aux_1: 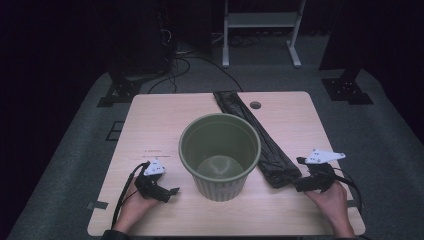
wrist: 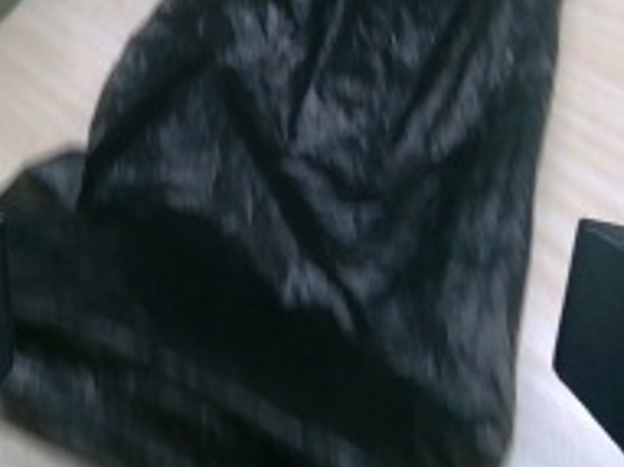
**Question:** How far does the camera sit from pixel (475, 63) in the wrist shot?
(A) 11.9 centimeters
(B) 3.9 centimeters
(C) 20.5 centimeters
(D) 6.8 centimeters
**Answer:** (C) 20.5 centimeters

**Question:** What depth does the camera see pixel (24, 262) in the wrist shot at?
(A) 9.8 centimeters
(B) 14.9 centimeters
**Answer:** (B) 14.9 centimeters

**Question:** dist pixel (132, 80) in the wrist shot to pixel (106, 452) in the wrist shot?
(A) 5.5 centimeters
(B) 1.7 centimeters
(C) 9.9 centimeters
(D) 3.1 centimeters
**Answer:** (C) 9.9 centimeters

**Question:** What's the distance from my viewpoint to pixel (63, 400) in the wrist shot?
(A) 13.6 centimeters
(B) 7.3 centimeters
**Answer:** (A) 13.6 centimeters

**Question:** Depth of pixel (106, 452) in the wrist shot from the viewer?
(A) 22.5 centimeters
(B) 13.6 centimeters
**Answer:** (B) 13.6 centimeters

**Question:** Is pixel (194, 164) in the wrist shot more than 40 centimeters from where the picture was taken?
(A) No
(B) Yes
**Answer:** (A) No

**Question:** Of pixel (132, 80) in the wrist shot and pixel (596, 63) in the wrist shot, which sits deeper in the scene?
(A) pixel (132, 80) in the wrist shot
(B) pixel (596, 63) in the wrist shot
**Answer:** (B) pixel (596, 63) in the wrist shot

